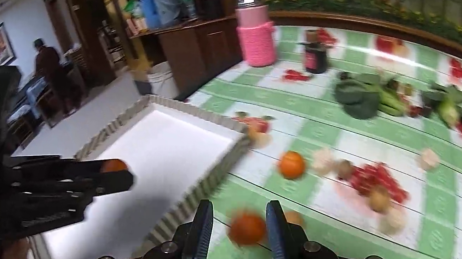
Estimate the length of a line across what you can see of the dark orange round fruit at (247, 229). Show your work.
Real size ≈ 3.3 cm
Edges: (237, 245), (258, 213)
Size in pixels = √((258 − 237)² + (245 − 213)²) = 38 px
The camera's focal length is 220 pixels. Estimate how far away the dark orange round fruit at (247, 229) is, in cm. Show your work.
Distance from the camera = focal length × real size / size in pixels = 220 × 3.3 / 38 = 19.1 cm
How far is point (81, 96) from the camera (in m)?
3.037
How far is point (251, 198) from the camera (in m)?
0.243
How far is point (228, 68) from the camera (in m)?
0.515
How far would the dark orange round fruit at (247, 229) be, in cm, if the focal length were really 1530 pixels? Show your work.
Distance from the camera = focal length × real size / size in pixels = 1530 × 3.3 / 38 = 132.9 cm
